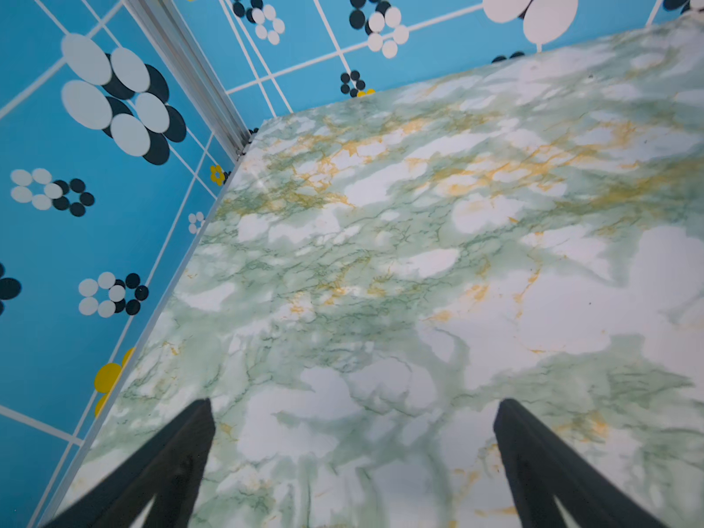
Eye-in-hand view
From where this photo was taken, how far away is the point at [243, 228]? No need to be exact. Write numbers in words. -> thirty-five centimetres
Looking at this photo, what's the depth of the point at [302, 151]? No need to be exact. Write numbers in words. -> forty centimetres
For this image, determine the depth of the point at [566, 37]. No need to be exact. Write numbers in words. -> thirty-five centimetres
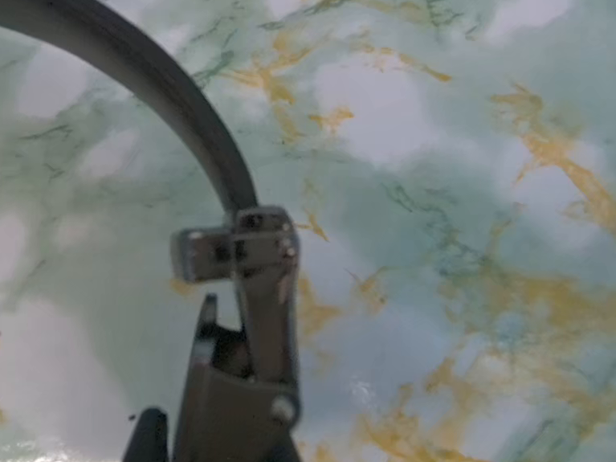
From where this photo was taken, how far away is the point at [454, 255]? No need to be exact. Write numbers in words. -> sixteen centimetres
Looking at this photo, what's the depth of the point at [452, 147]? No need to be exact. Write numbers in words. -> sixteen centimetres
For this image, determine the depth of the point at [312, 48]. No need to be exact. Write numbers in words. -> fourteen centimetres
